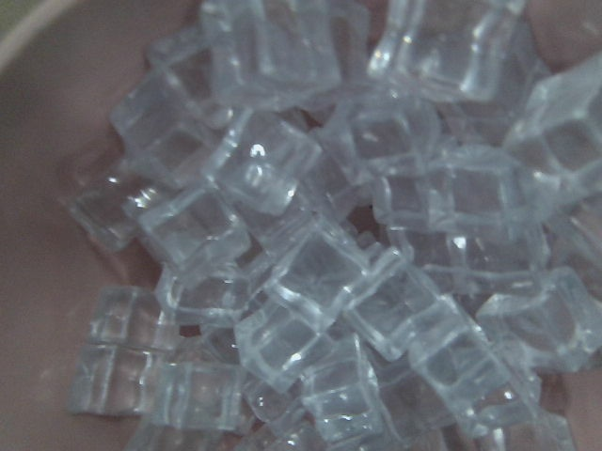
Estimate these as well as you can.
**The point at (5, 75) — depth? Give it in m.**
roughly 0.083 metres

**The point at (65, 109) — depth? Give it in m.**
roughly 0.106 metres

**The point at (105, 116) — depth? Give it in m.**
roughly 0.122 metres

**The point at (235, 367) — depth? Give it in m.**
roughly 0.152 metres

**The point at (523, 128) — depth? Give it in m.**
roughly 0.109 metres

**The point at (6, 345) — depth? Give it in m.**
roughly 0.125 metres

